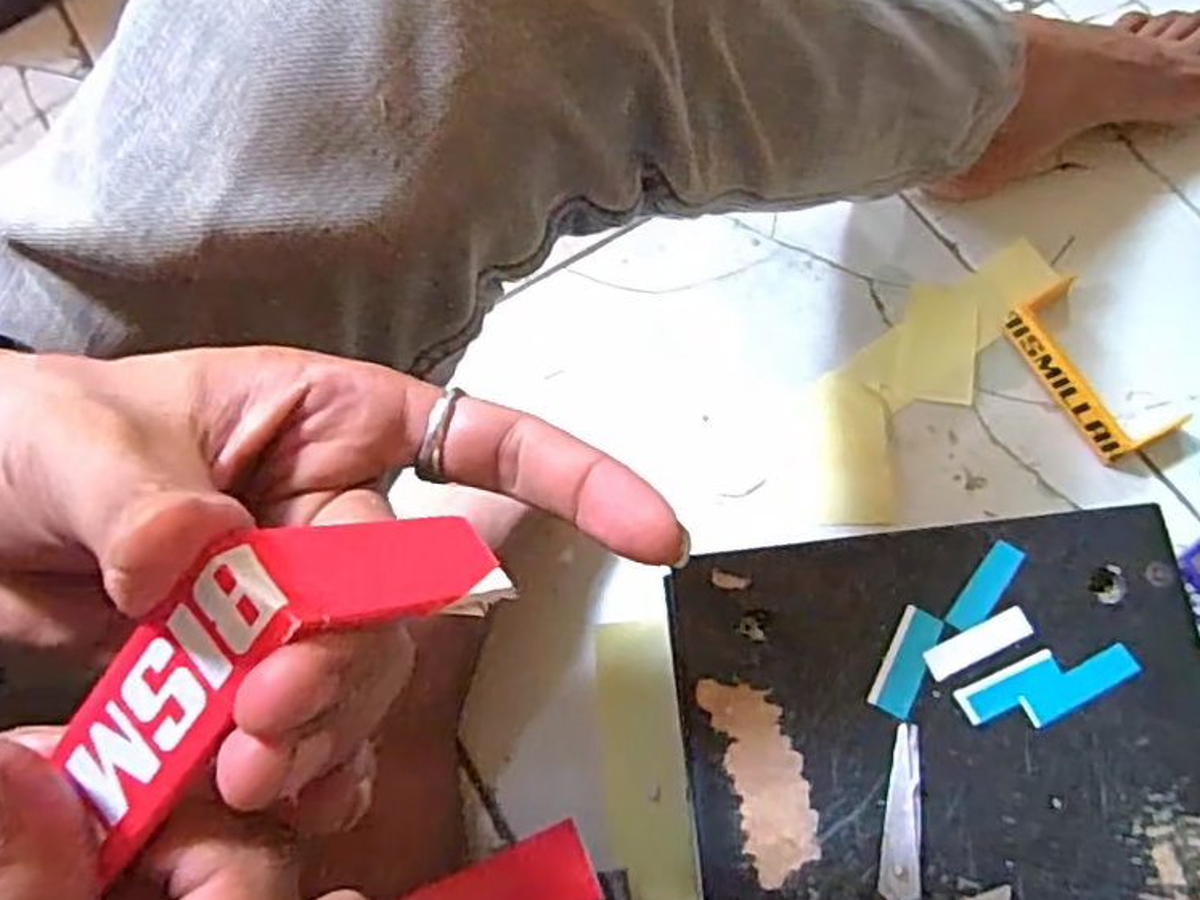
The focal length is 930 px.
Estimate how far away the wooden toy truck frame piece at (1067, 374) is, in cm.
54.8
